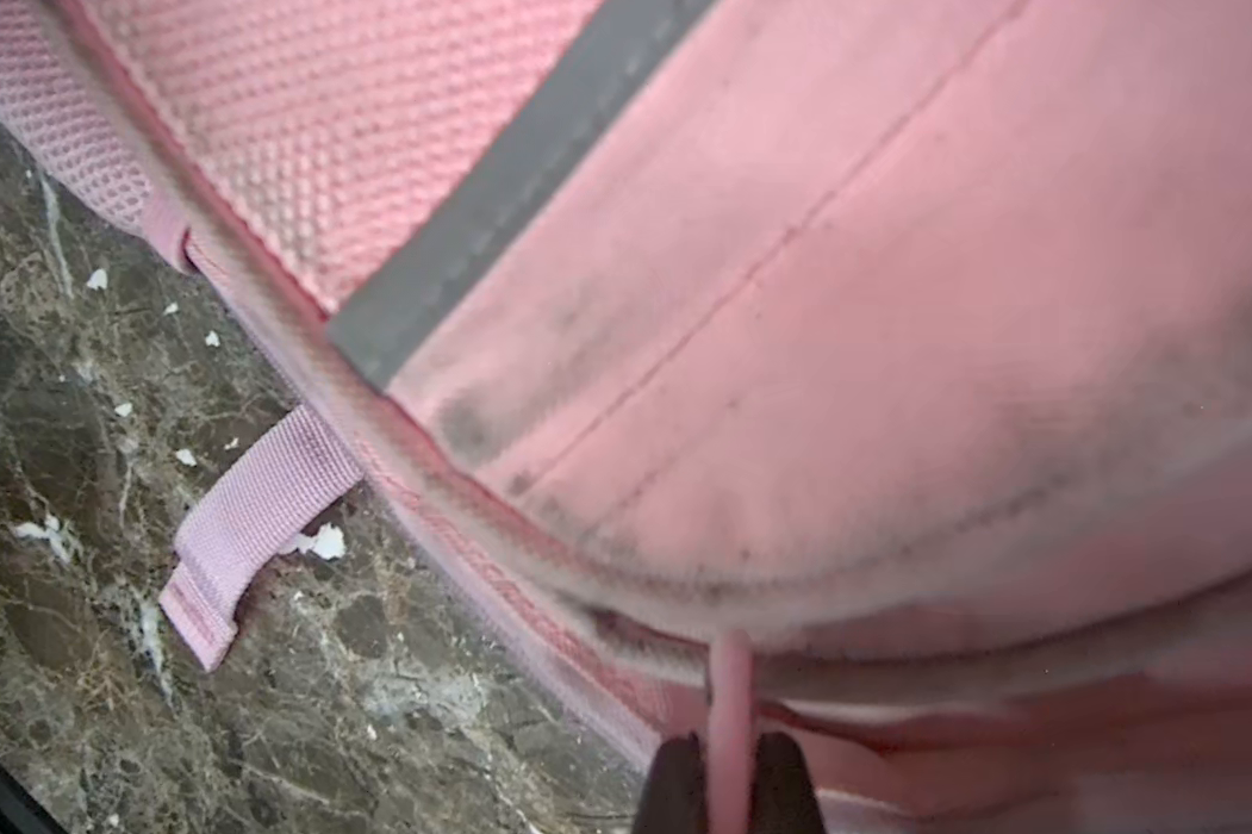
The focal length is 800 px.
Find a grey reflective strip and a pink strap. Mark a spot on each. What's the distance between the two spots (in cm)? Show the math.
Grey reflective strip: at (547, 124), depth ≈ 7.8 cm
Pink strap: at (292, 471), depth ≈ 21.0 cm
Gap across the image ≈ 10.9 cm
Depth gap = 21.0 − 7.8 = 13.2 cm
Distance = √(gap across the image² + depth gap²) = √(10.9² + 13.2²) = 17.1 cm
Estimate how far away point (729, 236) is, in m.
0.077
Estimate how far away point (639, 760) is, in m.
0.125
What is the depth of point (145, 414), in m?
0.229
